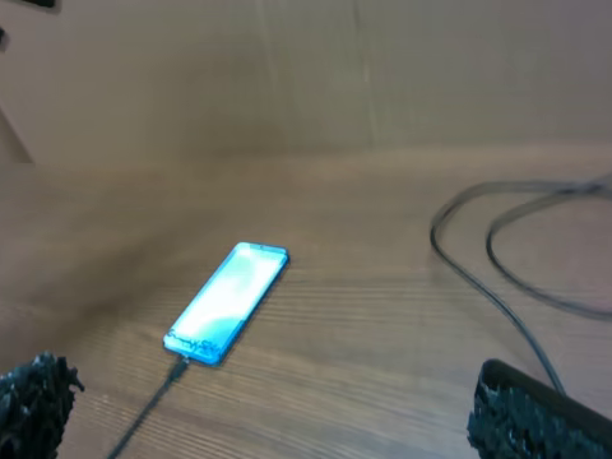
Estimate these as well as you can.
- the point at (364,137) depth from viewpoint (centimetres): 64.5
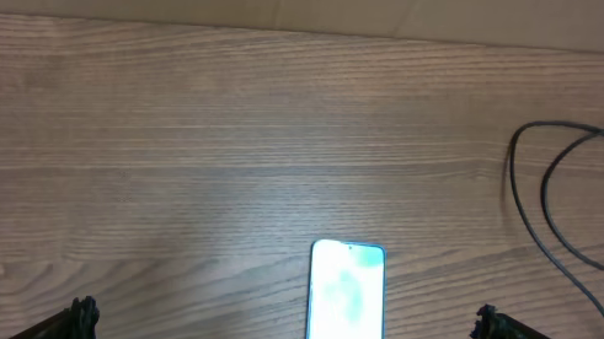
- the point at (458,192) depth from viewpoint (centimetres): 45.6
